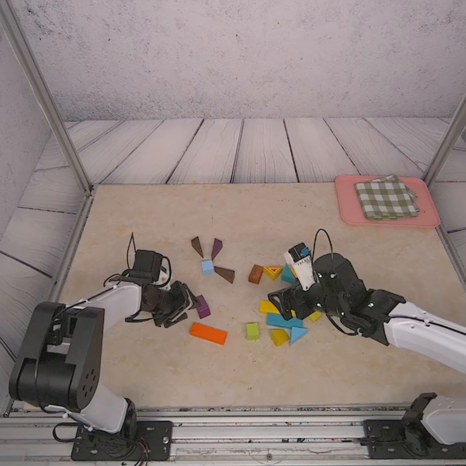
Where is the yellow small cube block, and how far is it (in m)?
(280, 337), 0.874 m
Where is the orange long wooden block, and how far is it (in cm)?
(201, 331), 91.3 cm
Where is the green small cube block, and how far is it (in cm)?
(252, 330), 88.0 cm
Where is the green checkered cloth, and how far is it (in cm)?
(385, 197), 118.0 cm
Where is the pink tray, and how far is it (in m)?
(348, 198), 1.199 m
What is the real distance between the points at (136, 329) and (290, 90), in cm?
76.1
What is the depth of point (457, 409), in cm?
57.7
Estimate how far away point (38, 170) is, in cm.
99.5
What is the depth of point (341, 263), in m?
0.63
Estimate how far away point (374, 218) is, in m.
1.13
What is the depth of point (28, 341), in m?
0.47
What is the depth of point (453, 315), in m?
0.93
